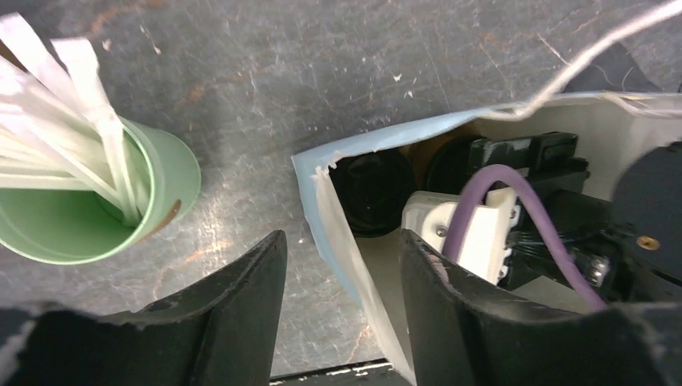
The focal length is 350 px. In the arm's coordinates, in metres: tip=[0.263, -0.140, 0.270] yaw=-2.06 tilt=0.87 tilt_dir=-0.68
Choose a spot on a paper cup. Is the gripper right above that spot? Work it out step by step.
Paper cup: at (63, 228)
Going straight down, the gripper lands at: (294, 203)
Error right in the image ~ -0.184 m
Error up in the image ~ -0.010 m
Image right, in the arm's axes = (cos(yaw), sin(yaw)) = (cos(-2.06), sin(-2.06)) = (-0.470, -0.883)
Image up, in the arm's axes = (-sin(yaw), cos(yaw)) = (0.883, -0.470)
Move = error right * image right + error up * image up = -0.184 * (-0.470, -0.883) + (-0.010) * (0.883, -0.470) = (0.078, 0.167) m
Goal = tip + move = (0.263, -0.140) + (0.078, 0.167) = (0.341, 0.027) m
Length of the move = sqrt(0.078**2 + 0.167**2) = 0.184 m
Lined up (within 0.02 m)? 0.184 >= 0.02, so no
